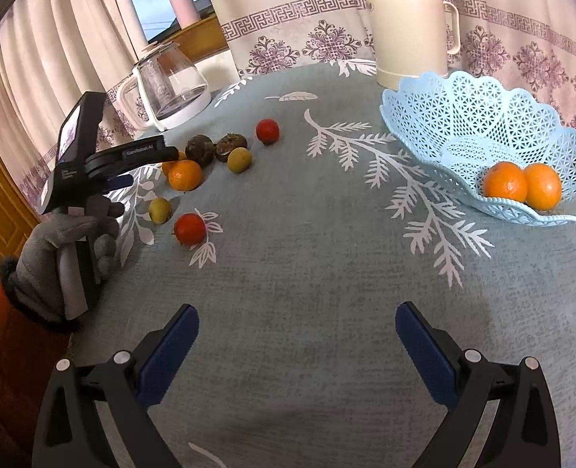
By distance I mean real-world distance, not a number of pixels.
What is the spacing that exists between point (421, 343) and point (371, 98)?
12.60 inches

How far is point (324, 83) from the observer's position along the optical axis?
36.5 cm

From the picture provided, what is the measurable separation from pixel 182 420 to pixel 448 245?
0.660 ft

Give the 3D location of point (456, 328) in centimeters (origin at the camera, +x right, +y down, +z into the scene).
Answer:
(9.1, 5.1, 10.2)

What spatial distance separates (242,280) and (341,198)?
3.83 inches

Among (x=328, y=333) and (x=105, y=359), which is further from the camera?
(x=105, y=359)

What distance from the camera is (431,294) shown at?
0.120 meters

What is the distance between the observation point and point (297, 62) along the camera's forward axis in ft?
1.671

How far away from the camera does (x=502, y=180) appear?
0.115m

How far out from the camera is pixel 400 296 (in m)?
0.126

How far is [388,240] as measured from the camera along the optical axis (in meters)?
0.151

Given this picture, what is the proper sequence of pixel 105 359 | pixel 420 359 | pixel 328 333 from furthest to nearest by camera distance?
pixel 105 359, pixel 328 333, pixel 420 359

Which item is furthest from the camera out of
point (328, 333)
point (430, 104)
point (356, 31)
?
point (356, 31)

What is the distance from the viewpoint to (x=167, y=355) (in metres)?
0.074

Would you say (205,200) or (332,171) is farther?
(205,200)

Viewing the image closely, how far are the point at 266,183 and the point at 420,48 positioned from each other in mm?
293

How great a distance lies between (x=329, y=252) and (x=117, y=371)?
5.39 inches

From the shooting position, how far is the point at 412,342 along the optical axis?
0.082 m

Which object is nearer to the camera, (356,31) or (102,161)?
(102,161)

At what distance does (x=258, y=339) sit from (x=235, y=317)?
2.3 centimetres

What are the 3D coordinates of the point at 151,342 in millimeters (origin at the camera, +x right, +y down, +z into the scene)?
(-51, 40, 74)

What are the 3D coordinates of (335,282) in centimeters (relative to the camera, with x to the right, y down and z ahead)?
(2.9, 2.9, 14.5)

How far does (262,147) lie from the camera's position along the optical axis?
0.897 ft
